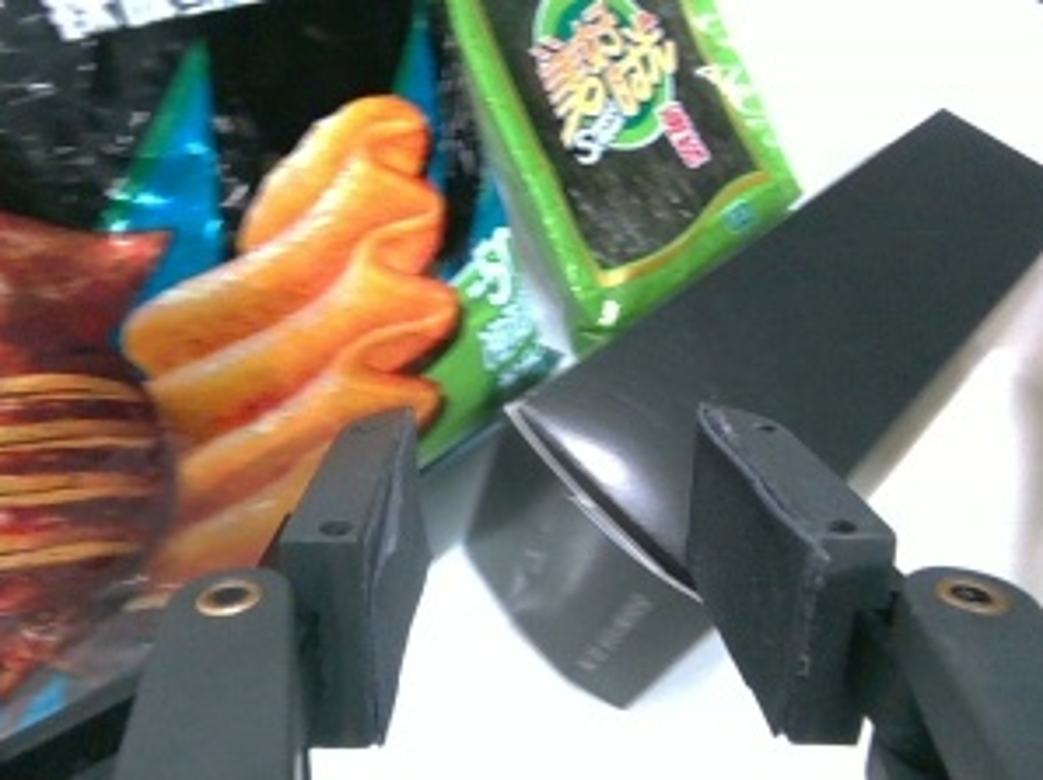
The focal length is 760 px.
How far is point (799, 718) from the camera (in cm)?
7.5
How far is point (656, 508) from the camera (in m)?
0.120
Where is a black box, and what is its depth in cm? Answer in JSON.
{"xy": [810, 337], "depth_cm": 15.0}
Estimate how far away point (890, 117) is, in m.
0.336
